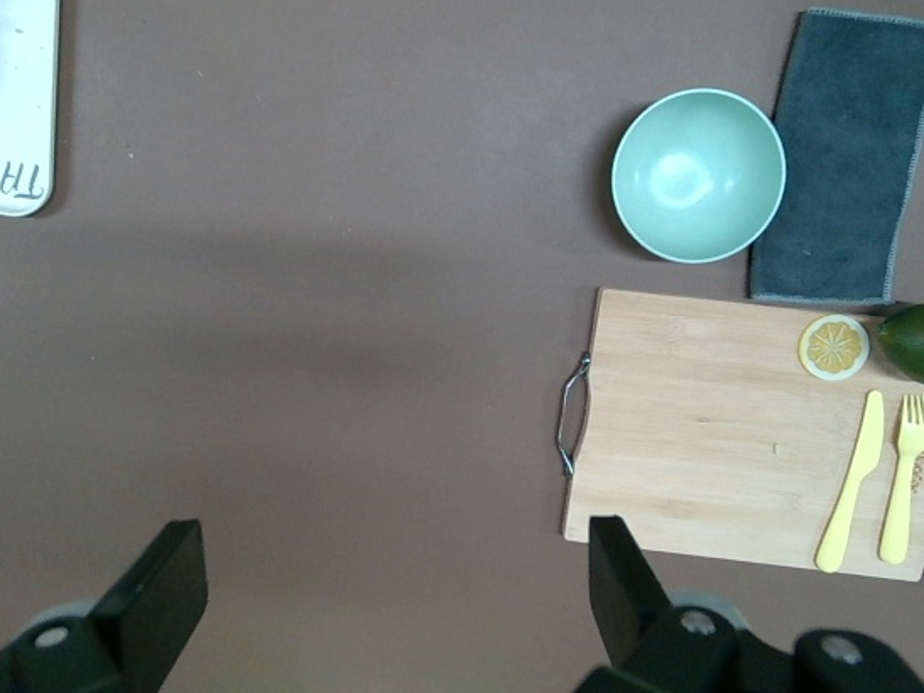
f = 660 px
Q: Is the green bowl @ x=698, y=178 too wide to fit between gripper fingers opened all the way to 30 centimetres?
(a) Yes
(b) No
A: b
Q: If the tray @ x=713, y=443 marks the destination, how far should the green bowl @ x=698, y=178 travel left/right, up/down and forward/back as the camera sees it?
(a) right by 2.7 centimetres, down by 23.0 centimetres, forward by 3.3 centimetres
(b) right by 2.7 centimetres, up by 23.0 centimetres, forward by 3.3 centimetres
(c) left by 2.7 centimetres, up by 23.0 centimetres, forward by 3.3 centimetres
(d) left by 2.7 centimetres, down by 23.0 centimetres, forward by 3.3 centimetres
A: a
